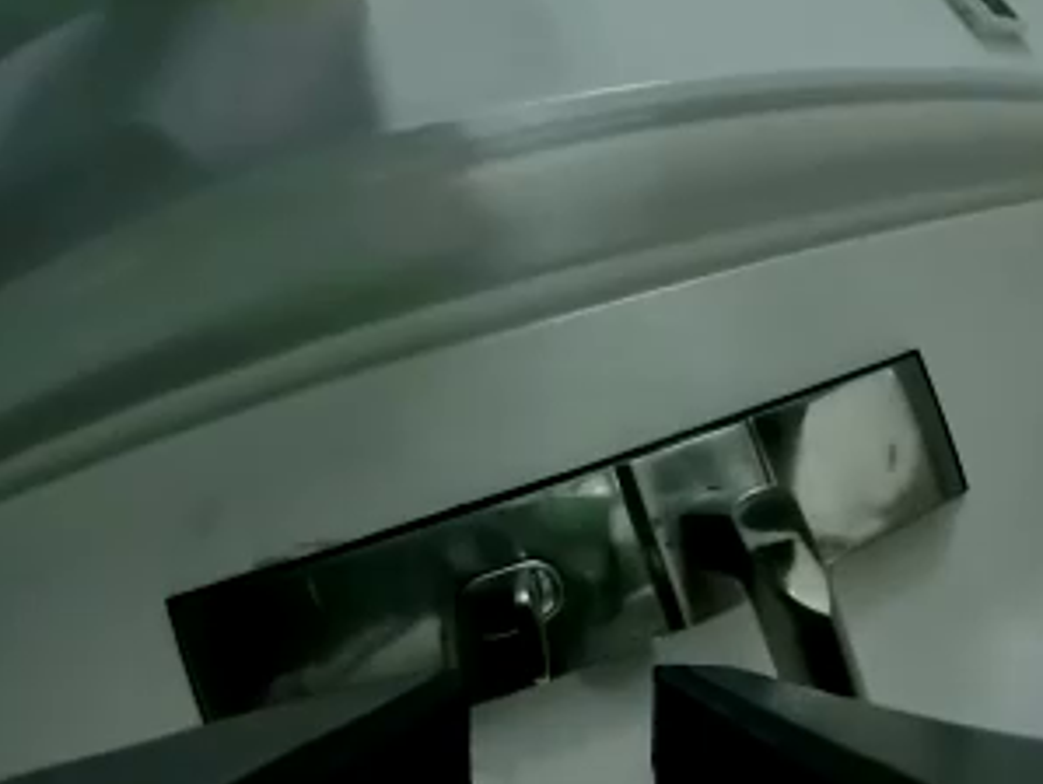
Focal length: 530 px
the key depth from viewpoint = 17.0 cm
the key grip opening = 3.1 cm
